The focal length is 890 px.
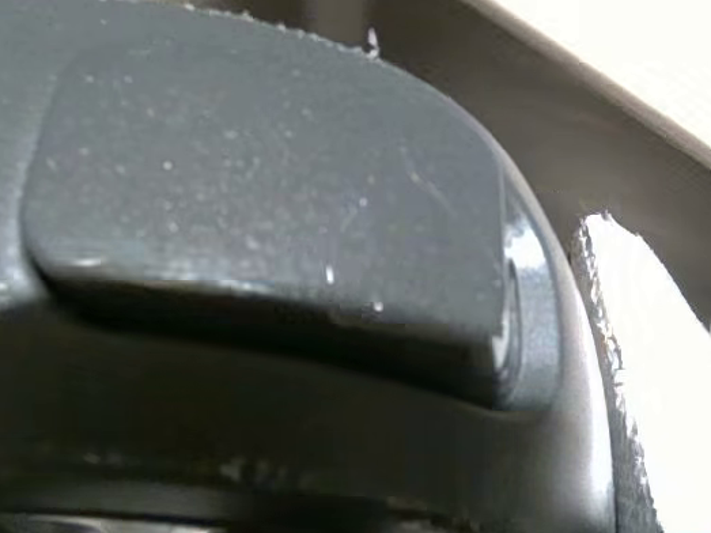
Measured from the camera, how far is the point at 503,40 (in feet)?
1.962

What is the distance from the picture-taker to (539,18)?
59.4cm

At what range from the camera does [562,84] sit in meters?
0.586

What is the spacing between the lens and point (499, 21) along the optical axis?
59.7cm

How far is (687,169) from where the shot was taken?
1.791 ft

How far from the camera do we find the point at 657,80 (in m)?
0.563
